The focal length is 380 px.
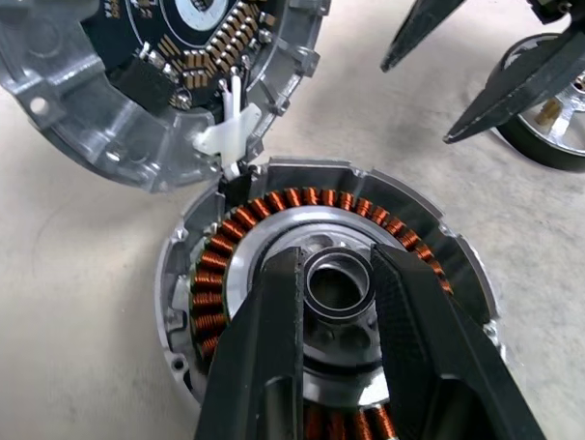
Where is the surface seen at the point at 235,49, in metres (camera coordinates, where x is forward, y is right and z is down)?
(0.087, -0.013, -0.039)

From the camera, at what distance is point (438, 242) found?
109 mm

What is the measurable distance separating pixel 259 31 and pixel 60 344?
9.0cm

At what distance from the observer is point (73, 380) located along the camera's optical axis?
87 millimetres

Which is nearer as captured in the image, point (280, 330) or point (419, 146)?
point (280, 330)

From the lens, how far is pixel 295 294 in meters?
0.072

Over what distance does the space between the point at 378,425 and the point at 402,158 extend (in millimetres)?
111

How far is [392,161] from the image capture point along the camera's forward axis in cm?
15.7

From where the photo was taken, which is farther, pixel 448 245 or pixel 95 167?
pixel 448 245

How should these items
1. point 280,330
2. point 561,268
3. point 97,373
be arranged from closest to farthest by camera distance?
point 280,330 → point 97,373 → point 561,268

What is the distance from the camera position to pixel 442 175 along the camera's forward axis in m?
0.157

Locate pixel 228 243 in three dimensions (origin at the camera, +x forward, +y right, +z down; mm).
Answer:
(97, -16, 6)

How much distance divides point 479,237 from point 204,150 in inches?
4.18

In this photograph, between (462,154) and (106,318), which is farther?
(462,154)

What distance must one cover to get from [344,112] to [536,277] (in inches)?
3.96

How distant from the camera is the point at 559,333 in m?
0.120

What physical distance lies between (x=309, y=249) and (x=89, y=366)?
0.060 metres

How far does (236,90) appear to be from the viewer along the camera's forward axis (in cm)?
9.0

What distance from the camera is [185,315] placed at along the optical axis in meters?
0.084

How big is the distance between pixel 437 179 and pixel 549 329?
0.067m

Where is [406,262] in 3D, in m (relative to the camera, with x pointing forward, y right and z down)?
(0.082, 0.025, 0.009)

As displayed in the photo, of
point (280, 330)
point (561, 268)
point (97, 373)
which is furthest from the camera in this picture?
point (561, 268)

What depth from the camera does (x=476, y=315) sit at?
3.84 inches
